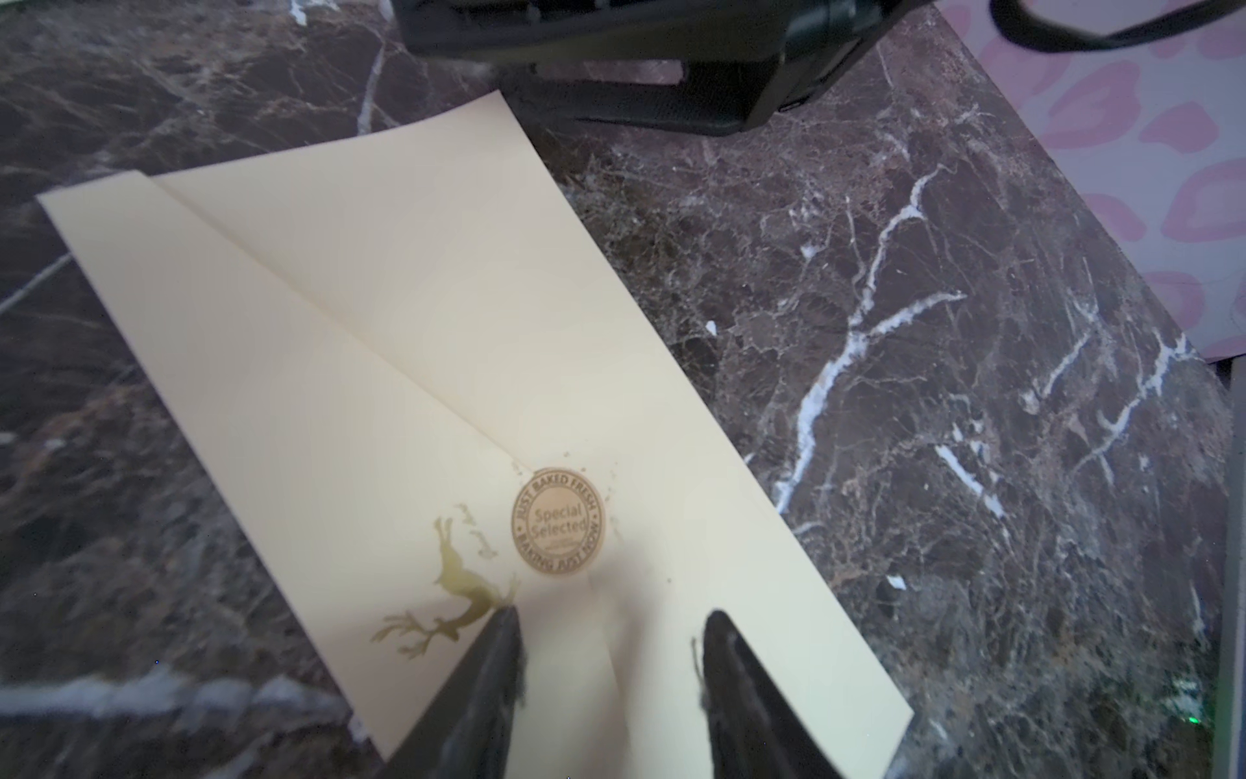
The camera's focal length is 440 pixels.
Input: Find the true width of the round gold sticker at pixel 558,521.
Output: About 2.1 cm
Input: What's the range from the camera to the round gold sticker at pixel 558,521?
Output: About 9.6 cm
